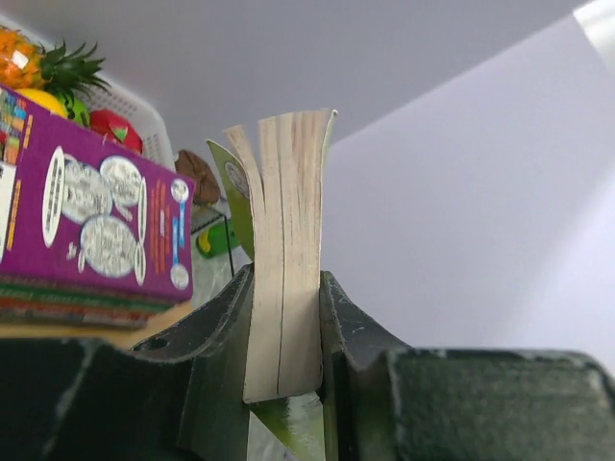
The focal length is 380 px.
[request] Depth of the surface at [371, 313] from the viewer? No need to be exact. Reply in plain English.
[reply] In camera coordinates, the surface at [371, 313] has a depth of 32 in.
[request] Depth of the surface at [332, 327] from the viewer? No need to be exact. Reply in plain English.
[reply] In camera coordinates, the surface at [332, 327] has a depth of 4 in.
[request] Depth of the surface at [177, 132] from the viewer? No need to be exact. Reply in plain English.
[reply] In camera coordinates, the surface at [177, 132] has a depth of 30 in.
